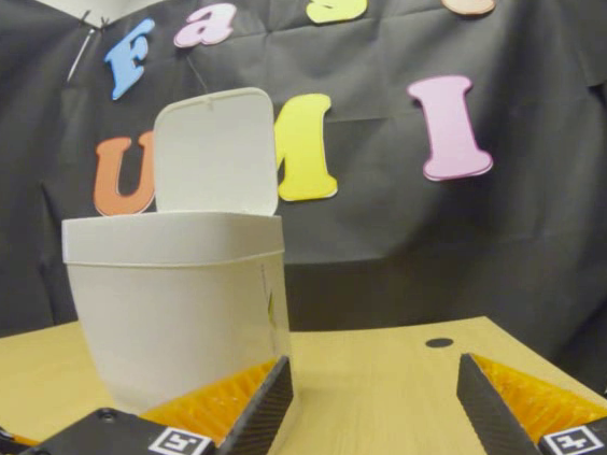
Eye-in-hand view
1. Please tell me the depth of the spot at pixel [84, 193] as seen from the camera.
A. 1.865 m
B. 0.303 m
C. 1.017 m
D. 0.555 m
C. 1.017 m
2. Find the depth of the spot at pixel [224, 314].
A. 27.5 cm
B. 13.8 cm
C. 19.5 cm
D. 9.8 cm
A. 27.5 cm
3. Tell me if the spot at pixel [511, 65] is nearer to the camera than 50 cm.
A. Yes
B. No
B. No
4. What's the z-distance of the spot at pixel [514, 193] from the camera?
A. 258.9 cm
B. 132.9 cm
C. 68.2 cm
C. 68.2 cm
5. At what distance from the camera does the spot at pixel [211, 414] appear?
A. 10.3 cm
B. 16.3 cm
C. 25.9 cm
A. 10.3 cm
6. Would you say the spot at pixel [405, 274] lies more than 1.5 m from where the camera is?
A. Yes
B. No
B. No
